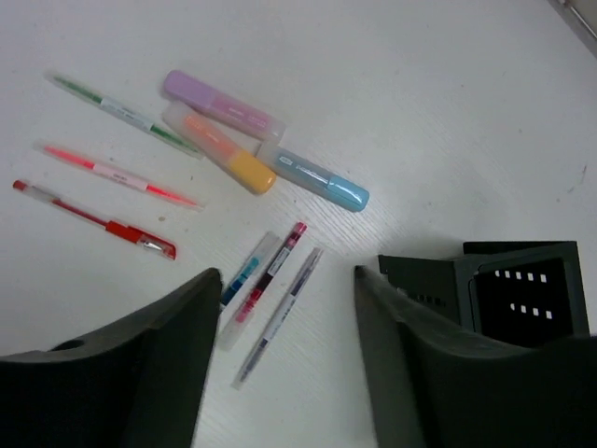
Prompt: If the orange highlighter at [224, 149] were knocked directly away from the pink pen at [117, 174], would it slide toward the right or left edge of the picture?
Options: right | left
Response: right

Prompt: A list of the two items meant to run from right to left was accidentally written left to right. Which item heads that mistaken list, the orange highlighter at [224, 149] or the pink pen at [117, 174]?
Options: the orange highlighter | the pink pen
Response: the pink pen

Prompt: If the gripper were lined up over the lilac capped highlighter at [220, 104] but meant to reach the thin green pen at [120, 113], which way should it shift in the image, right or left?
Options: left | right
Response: left

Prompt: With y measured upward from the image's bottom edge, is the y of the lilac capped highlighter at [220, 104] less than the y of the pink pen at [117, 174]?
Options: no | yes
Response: no

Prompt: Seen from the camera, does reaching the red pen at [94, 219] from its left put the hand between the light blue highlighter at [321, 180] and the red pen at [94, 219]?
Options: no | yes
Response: no

